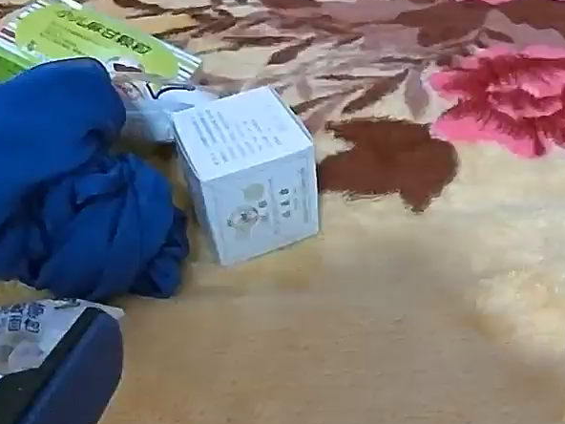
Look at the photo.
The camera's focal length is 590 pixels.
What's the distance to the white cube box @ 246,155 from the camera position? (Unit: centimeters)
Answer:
28 cm
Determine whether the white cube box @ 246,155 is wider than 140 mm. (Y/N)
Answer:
N
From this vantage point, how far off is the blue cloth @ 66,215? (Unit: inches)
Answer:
9 in
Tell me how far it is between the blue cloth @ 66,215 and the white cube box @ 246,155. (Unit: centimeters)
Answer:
9 cm
